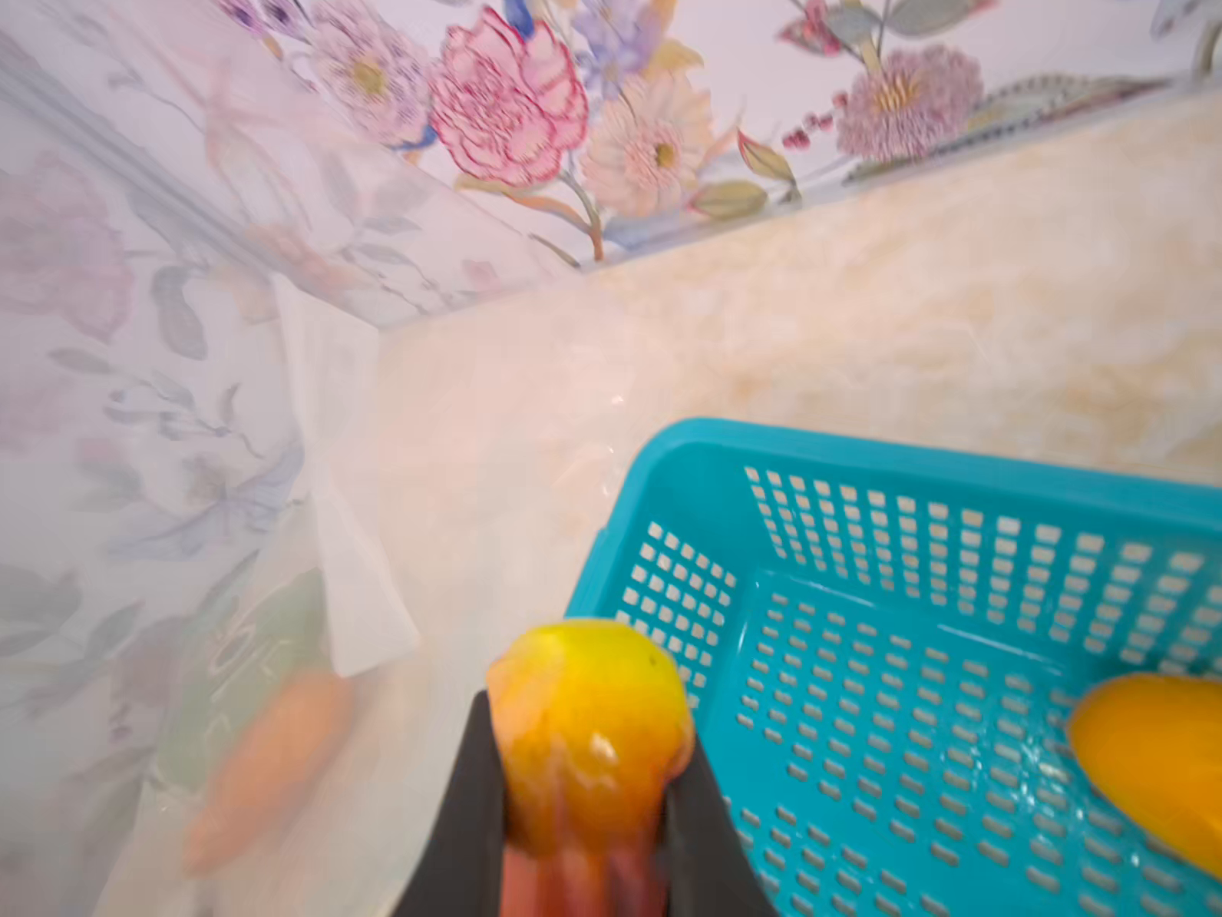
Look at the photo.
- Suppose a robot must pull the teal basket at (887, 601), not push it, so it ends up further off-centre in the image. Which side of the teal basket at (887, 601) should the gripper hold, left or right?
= right
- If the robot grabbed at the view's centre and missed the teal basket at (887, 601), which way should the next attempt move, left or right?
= right
